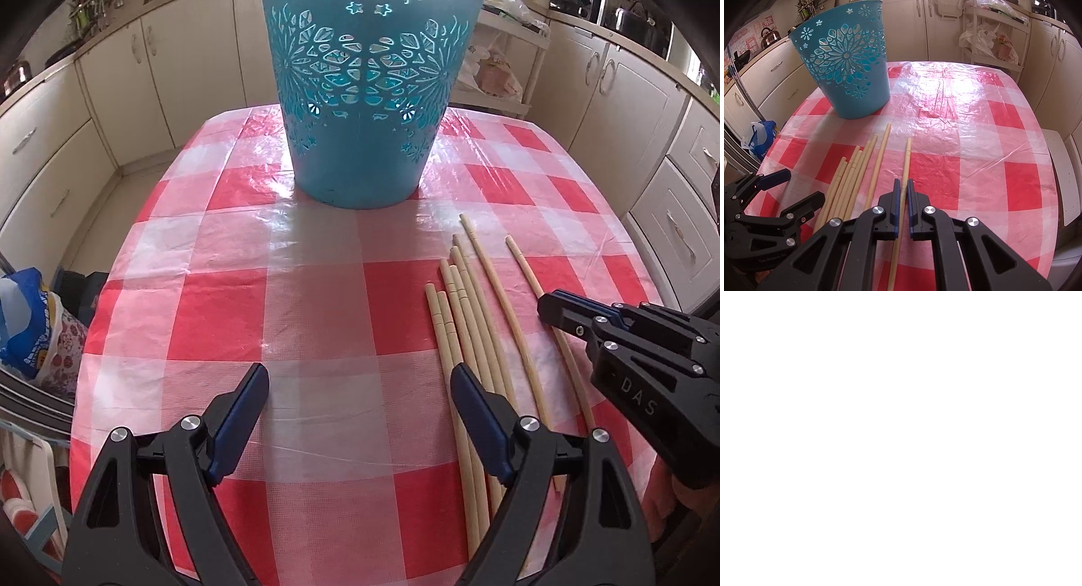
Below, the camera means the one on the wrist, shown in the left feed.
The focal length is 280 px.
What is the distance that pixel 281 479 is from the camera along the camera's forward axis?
0.317 feet

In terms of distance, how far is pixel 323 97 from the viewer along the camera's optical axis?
0.11 m

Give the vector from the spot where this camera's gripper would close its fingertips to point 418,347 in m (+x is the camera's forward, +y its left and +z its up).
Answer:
(0.005, -0.031, 0.007)

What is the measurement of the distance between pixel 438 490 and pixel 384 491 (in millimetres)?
25

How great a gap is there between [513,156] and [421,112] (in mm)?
193

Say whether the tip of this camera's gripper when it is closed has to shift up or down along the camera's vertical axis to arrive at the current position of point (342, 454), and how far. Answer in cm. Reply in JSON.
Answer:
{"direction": "down", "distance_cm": 3.5}

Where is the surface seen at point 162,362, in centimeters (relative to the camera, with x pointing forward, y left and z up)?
(11.8, 10.5, -3.7)

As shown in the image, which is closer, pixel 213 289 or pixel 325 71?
pixel 325 71

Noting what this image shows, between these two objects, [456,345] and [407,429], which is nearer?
[407,429]

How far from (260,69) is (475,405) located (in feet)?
3.63

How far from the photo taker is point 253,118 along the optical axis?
26.4cm

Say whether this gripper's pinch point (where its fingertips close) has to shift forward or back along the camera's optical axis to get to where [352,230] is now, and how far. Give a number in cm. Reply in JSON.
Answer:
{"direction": "forward", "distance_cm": 4.4}

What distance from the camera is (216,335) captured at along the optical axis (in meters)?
0.13

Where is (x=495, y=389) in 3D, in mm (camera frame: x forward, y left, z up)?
(123, -71, -49)

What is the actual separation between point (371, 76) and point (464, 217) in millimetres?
119

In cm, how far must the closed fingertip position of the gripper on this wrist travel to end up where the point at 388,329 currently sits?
2.4

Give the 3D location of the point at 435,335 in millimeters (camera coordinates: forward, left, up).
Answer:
(139, -40, -22)

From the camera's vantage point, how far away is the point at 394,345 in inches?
5.33

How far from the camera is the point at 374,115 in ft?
0.40

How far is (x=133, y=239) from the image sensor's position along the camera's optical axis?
161 millimetres

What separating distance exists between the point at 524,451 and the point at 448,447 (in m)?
0.05

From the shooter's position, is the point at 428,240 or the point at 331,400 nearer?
the point at 331,400

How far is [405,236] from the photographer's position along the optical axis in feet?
0.57

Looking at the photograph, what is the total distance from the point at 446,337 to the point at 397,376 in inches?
1.29

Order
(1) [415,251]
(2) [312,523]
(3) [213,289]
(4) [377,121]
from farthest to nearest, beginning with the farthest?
1. (1) [415,251]
2. (3) [213,289]
3. (4) [377,121]
4. (2) [312,523]

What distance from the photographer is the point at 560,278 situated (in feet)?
0.54

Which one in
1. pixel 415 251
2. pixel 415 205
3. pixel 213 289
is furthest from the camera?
pixel 415 205
